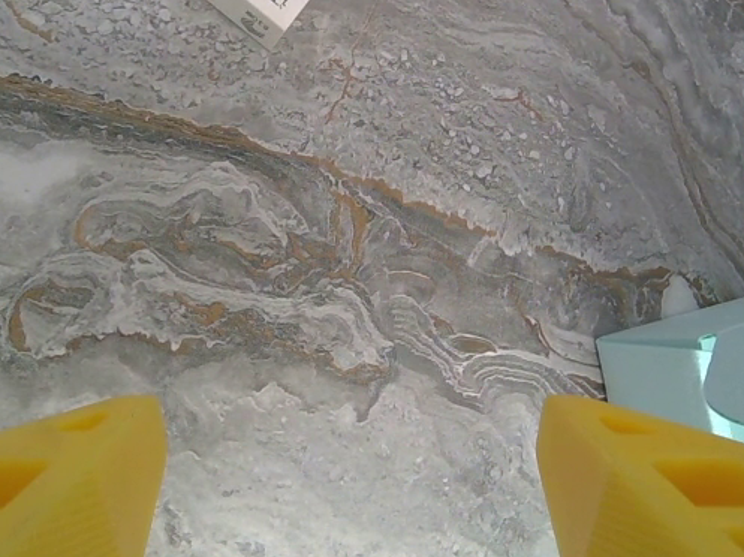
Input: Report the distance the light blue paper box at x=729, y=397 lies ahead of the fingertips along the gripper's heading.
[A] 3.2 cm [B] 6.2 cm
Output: B
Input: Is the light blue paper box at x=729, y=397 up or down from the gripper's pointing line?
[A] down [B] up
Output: A
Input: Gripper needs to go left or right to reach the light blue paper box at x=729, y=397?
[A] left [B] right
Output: B
